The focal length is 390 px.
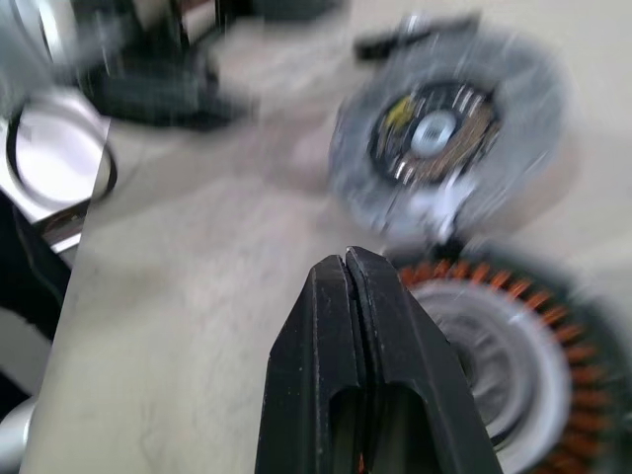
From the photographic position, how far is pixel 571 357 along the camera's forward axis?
0.339 ft

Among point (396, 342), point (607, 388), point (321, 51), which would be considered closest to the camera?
point (396, 342)

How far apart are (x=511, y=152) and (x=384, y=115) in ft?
0.180

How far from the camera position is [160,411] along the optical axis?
0.510 ft

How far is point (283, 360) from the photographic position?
6.4 centimetres

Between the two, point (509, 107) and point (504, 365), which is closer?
point (504, 365)

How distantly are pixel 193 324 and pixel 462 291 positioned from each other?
119mm

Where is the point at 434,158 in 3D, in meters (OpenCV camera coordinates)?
(0.049, -0.031, 0.154)

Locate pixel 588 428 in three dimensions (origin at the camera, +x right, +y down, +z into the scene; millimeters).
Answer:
(69, 48, 96)

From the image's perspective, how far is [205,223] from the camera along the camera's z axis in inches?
8.71

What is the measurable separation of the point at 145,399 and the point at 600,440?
0.157m

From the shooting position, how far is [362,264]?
0.266 feet

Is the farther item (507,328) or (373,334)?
(507,328)

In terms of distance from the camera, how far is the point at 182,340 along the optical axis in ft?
0.573

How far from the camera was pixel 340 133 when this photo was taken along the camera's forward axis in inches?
7.12

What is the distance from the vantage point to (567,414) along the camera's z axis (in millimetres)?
98

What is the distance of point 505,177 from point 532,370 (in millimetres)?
66

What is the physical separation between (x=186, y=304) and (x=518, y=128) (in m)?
0.162

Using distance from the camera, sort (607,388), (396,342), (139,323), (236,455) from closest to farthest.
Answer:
(396,342) < (607,388) < (236,455) < (139,323)

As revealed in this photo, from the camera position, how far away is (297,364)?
62 millimetres

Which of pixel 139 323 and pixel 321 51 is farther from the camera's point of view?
pixel 321 51

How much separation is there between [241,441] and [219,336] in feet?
0.149

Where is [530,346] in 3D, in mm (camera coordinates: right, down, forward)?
(61, 31, 107)
